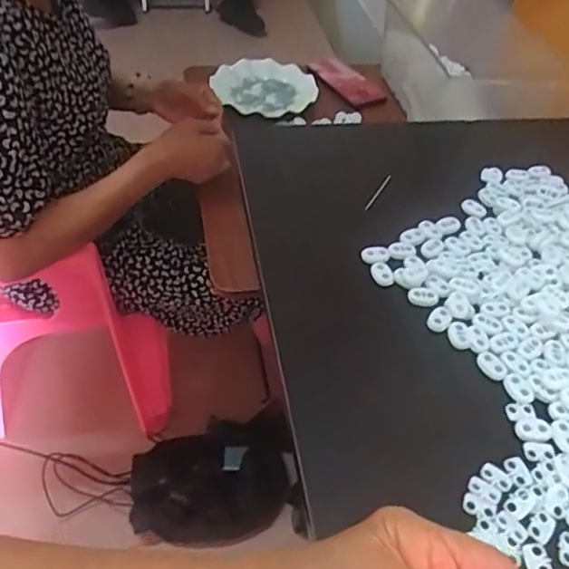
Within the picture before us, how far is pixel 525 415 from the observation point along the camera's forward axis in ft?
1.262

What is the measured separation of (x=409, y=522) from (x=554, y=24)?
1267mm

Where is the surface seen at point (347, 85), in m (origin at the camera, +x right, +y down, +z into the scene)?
(0.119, -0.376, 1.120)

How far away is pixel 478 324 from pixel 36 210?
1.769ft

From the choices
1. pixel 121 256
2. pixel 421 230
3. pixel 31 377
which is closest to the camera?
pixel 421 230

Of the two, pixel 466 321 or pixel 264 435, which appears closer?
pixel 466 321

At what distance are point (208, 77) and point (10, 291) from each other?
0.507 m

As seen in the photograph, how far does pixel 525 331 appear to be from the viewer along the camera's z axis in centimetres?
43.4

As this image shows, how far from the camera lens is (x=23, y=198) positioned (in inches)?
27.73

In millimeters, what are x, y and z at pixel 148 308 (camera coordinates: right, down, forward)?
(-220, 39, 956)

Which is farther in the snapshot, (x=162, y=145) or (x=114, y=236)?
(x=114, y=236)

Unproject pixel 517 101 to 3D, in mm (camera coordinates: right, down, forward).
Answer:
(385, -301, 978)

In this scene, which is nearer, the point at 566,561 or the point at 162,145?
the point at 566,561

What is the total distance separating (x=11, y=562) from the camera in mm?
267

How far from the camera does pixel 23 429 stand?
118.2 centimetres

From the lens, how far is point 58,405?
1144mm

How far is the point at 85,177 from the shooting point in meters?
0.931

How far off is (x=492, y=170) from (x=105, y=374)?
0.792 metres

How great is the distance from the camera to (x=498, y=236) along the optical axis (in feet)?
1.648

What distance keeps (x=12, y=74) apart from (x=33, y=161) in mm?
100

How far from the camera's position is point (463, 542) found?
242mm

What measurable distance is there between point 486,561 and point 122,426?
1.030 m

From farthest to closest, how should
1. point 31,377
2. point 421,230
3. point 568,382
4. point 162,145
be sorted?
point 31,377, point 162,145, point 421,230, point 568,382
